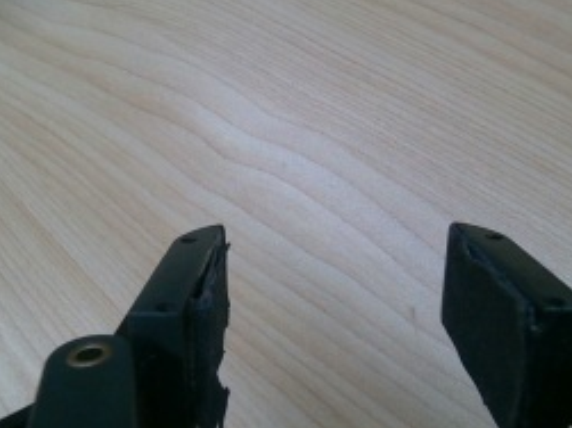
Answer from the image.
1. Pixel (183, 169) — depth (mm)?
201 millimeters
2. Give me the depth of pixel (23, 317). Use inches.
7.0 inches
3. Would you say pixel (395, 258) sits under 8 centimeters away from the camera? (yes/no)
no
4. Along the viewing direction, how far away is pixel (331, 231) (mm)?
181 millimeters
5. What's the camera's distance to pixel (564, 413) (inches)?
2.9 inches
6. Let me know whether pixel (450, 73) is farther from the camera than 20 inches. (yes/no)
no
